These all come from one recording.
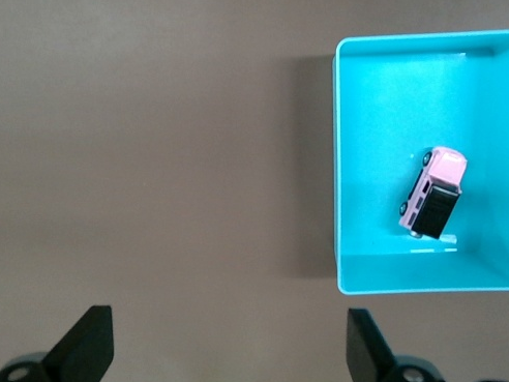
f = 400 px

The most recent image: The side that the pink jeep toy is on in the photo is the right.
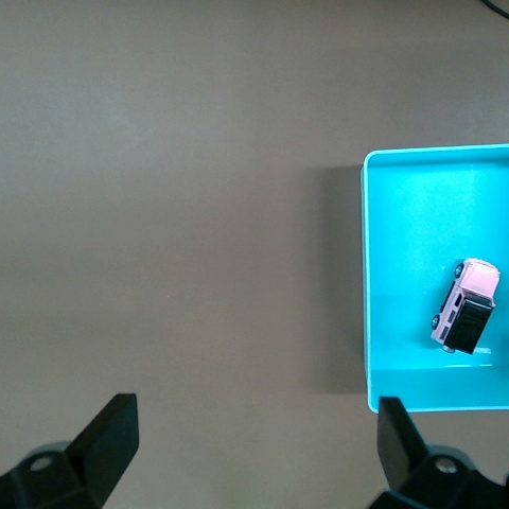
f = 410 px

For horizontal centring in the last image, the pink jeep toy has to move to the left.
